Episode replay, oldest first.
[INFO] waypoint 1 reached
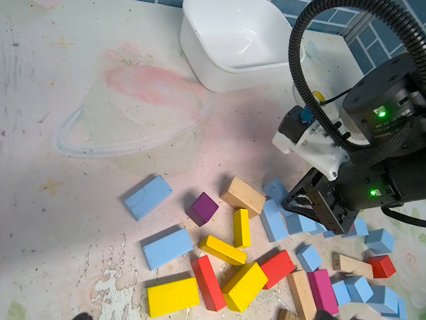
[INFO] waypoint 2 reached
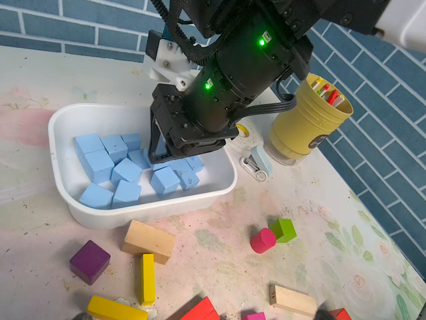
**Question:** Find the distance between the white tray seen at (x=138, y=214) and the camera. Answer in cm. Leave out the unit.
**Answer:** 27

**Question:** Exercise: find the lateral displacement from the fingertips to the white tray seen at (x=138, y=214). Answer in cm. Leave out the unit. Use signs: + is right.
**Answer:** -8

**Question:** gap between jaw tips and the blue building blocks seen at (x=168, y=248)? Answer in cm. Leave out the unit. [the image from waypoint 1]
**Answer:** 19

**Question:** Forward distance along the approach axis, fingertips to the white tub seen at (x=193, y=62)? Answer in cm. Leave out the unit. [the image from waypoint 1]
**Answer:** 39

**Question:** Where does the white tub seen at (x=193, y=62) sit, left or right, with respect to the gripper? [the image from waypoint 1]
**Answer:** left

